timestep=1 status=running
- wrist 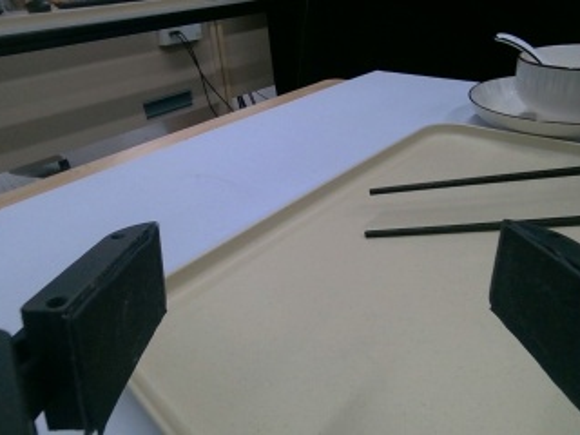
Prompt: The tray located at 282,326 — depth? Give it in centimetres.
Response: 20.4

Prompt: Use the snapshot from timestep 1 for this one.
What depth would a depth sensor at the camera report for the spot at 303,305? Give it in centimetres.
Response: 21.5

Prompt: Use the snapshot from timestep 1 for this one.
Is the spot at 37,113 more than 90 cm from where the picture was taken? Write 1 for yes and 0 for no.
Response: 1

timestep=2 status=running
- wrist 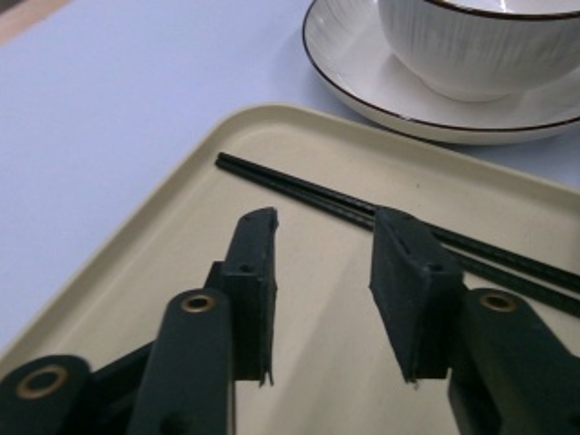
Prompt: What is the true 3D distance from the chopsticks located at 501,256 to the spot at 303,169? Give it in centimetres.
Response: 9.7

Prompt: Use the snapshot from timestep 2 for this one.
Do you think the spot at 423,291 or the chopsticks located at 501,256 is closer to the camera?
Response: spot at 423,291

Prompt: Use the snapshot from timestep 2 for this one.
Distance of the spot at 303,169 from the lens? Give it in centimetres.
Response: 20.0

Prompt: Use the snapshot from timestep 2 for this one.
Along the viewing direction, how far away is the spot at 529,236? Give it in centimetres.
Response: 16.9

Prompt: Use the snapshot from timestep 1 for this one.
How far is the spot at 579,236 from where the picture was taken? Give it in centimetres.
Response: 24.9

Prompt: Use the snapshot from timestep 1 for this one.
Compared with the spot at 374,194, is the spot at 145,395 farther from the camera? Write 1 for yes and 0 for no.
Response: 0

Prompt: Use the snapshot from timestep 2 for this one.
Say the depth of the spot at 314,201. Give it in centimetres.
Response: 18.5

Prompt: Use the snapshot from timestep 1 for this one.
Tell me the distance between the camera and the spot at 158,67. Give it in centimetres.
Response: 134.3

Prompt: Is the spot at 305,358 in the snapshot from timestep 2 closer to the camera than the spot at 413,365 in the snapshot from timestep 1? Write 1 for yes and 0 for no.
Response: 1

